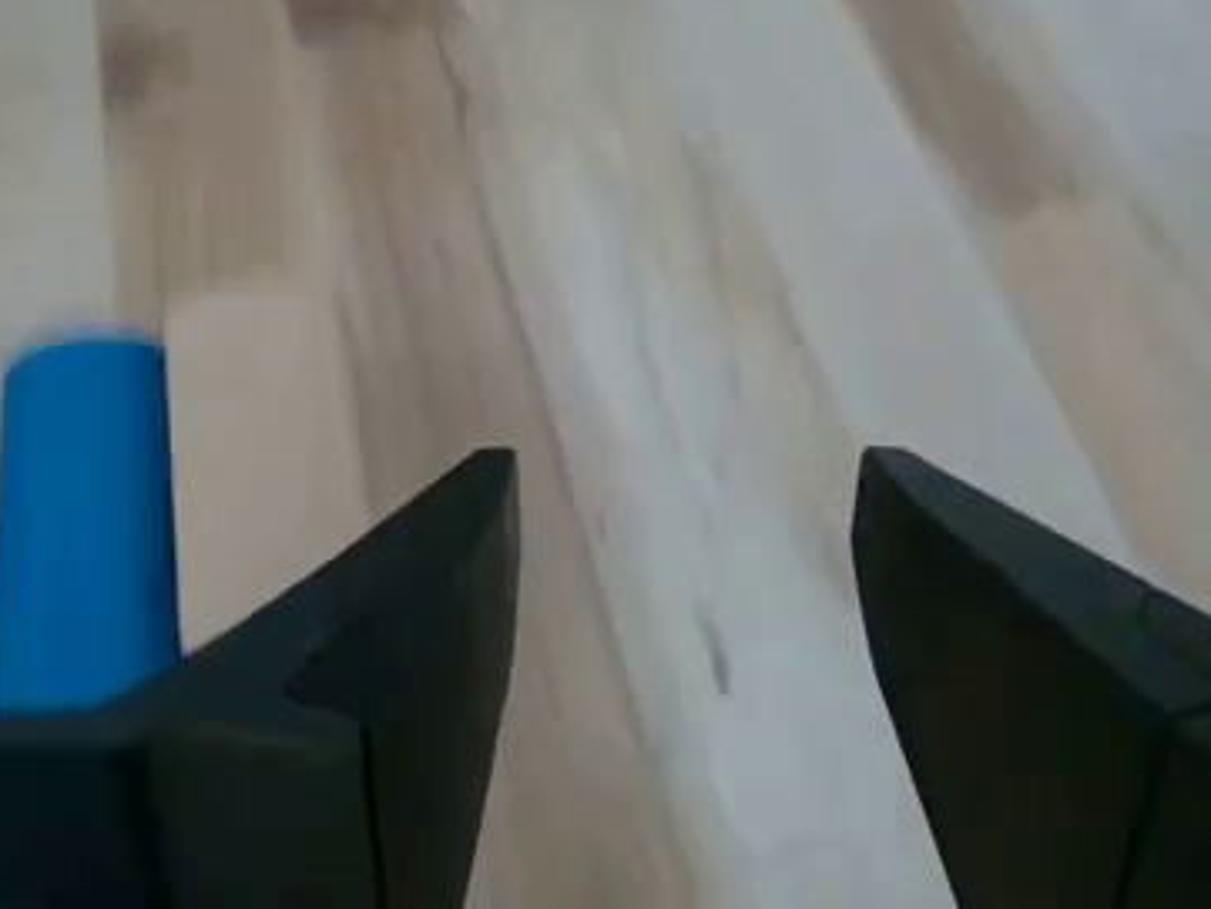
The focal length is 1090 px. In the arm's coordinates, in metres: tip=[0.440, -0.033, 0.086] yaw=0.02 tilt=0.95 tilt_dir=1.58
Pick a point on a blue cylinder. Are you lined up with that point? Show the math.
Blue cylinder: pixel (85, 575)
Going straight down, the gripper lands at: (643, 716)
Gap right in the image ≈ -0.085 m
Gap up in the image ≈ 0.013 m
Image right, in the arm's axes = (cos(yaw), sin(yaw)) = (cos(0.02), sin(0.02)) = (1.000, 0.020)
Image up, in the arm's axes = (-sin(yaw), cos(yaw)) = (-0.020, 1.000)
Move = gap right * image right + gap up * image up = -0.085 * (1.000, 0.020) + 0.013 * (-0.020, 1.000) = (-0.085, 0.011) m
Target = tip + move = (0.440, -0.033) + (-0.085, 0.011) = (0.355, -0.022) m
Distance to move = sqrt((-0.085)^2 + 0.011^2) = 0.086 m
Lined up (within 0.02 m)? 0.086 >= 0.02, so no
